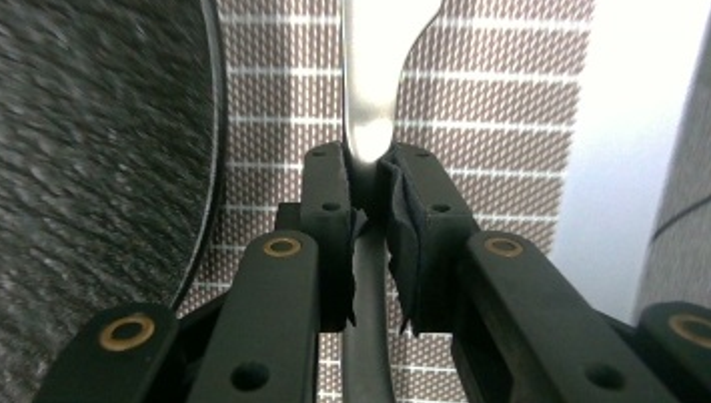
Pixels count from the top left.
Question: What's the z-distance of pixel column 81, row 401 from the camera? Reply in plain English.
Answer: Roughly 4.8 cm from the viewpoint.

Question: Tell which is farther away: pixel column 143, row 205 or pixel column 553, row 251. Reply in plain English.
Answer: Farther: pixel column 553, row 251

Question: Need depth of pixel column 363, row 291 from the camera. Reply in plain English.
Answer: I'd estimate 10.2 cm.

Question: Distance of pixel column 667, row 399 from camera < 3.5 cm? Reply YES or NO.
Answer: NO

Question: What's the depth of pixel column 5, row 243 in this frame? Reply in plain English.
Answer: I'd estimate 11.8 cm.

